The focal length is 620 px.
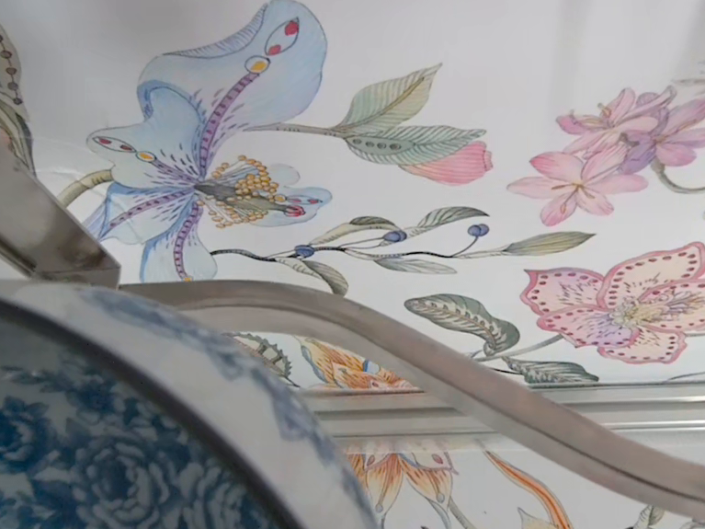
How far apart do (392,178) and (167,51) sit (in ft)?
0.387

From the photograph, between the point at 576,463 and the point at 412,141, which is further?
the point at 412,141

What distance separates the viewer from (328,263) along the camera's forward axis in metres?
0.385

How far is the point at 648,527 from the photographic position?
0.491 m

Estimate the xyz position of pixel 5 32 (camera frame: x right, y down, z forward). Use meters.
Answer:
(-0.125, -0.078, 0.232)

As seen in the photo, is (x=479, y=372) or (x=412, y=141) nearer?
(x=479, y=372)

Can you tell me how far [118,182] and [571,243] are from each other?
0.806 feet

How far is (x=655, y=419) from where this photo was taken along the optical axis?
1.646ft

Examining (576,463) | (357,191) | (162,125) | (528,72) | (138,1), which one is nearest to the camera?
(576,463)

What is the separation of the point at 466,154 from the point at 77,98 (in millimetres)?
171

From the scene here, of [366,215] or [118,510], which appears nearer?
[118,510]

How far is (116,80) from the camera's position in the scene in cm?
25.6

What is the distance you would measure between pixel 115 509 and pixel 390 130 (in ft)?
0.637

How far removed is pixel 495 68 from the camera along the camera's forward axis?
0.806 feet

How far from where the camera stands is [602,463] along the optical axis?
152mm

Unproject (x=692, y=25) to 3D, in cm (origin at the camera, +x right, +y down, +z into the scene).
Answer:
(12.6, -8.2, 22.2)

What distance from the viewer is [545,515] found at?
0.509 meters

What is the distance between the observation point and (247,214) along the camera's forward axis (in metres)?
0.342

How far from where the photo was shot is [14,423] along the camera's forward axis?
4.77 inches

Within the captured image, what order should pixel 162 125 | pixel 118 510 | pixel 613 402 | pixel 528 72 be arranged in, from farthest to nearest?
pixel 613 402 → pixel 162 125 → pixel 528 72 → pixel 118 510

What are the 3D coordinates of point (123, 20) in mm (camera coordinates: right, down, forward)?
(-83, -83, 231)

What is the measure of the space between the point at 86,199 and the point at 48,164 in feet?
0.089

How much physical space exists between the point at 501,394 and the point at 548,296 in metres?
0.254
